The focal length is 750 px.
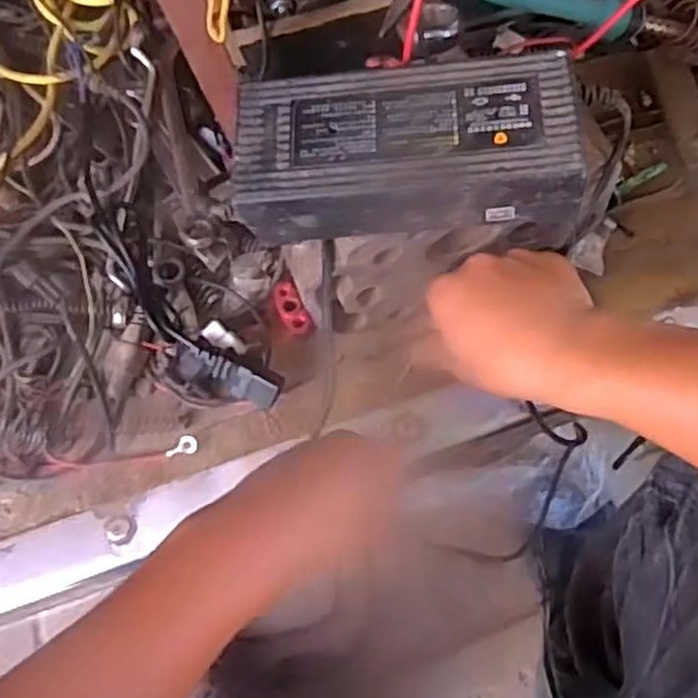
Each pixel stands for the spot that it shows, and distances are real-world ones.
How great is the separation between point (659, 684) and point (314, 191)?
298mm

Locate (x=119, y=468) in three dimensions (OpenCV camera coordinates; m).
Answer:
(-0.151, 0.075, 0.537)

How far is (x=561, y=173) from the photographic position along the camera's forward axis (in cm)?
32.6

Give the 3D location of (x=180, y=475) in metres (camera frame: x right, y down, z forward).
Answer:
(-0.110, 0.080, 0.533)

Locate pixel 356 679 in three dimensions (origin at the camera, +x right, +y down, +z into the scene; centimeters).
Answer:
(1.4, 30.6, 75.4)

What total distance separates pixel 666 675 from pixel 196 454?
317mm

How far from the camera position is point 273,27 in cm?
49.8

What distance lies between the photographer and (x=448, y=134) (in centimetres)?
34.0

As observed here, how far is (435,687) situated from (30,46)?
0.68 metres

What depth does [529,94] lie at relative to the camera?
336 mm

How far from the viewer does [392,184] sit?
34.5cm

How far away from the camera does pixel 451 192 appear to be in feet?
1.13

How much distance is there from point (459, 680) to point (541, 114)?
608 millimetres

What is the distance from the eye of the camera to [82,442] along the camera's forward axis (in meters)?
0.54

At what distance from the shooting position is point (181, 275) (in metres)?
0.56

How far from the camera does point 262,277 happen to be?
553 millimetres

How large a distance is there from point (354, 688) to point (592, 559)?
28.9cm
